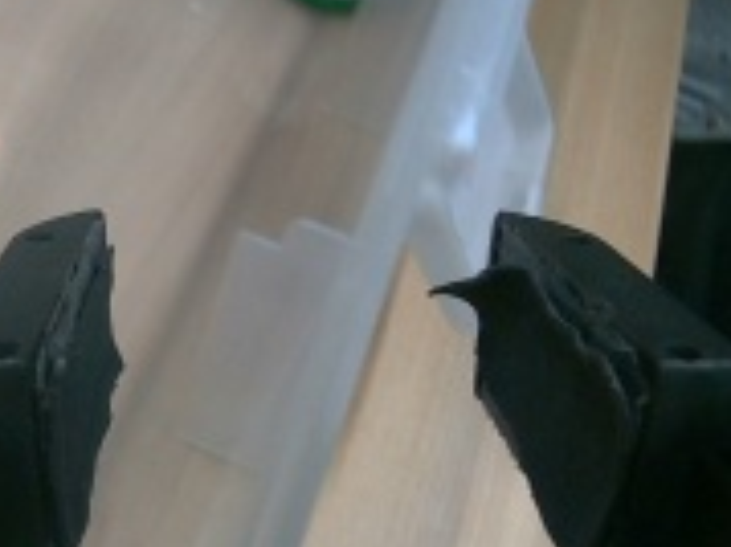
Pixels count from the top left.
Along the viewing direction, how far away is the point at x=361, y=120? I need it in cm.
About 29.1cm
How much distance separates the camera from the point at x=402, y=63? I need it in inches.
About 12.2in
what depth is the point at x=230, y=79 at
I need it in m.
About 0.284m
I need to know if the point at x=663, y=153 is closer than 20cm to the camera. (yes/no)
No
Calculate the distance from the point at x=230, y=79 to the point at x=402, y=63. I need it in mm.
About 62mm
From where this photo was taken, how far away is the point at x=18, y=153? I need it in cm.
About 24.5cm
